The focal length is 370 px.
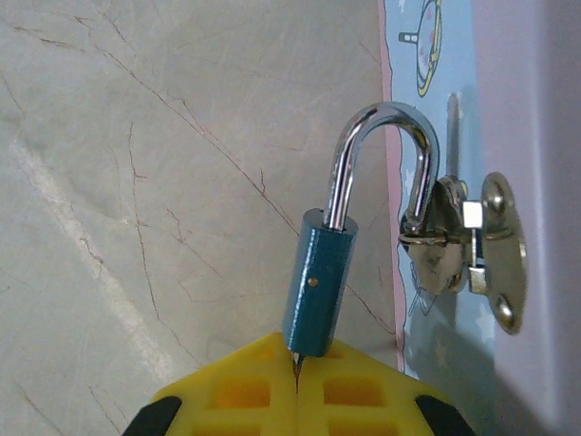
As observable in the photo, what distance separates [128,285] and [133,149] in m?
0.04

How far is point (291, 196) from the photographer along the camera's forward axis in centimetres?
11.5

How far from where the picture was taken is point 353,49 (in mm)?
113

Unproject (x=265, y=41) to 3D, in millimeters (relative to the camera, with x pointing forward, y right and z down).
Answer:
(112, -8, -54)

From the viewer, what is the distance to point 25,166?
0.373 feet

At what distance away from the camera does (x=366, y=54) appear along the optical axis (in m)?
0.11

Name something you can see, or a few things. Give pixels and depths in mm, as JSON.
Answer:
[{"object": "tin box", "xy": [552, 129], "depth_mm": 41}, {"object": "padlock", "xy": [319, 286], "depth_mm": 72}, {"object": "key", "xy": [297, 364], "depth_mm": 77}]

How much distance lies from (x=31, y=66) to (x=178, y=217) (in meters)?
0.06

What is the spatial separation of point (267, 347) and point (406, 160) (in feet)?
0.20

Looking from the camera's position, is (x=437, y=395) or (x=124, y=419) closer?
(x=437, y=395)

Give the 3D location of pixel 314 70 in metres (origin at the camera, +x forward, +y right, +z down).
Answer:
(0.113, 0.007, -0.045)

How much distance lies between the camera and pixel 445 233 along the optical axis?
70 mm

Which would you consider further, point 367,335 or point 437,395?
point 367,335

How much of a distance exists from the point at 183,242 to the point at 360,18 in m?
0.09

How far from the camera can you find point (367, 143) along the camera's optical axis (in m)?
0.11

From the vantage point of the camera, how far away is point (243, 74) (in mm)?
113

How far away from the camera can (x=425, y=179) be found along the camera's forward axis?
0.07 meters

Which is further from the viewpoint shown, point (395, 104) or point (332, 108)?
point (332, 108)
